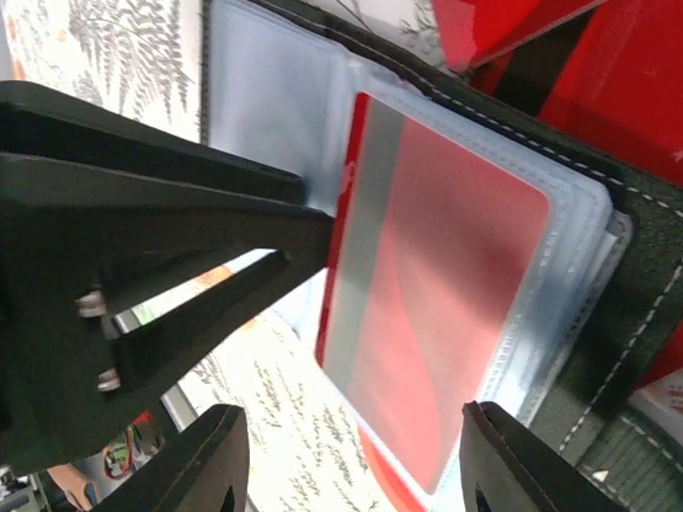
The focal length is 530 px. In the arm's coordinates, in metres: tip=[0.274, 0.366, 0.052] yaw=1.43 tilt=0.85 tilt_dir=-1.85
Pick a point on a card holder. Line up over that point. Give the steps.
Card holder: pixel (281, 83)
Going straight down, the gripper lands at: (460, 373)
Offset right in the picture ≈ -0.069 m
Offset up in the picture ≈ 0.058 m
Picture right, in the arm's axes = (cos(yaw), sin(yaw)) = (cos(1.43), sin(1.43)) = (0.140, 0.990)
Picture up, in the arm's axes = (-sin(yaw), cos(yaw)) = (-0.990, 0.140)
Move = offset right × picture right + offset up × picture up = -0.069 × (0.140, 0.990) + 0.058 × (-0.990, 0.140) = (-0.067, -0.060) m
Goal = tip + move = (0.274, 0.366) + (-0.067, -0.060) = (0.207, 0.306) m
Distance to move = √((-0.067)² + (-0.060)²) = 0.090 m
Lined up to begin with (within 0.02 m)? 0.090 ≥ 0.02, so no
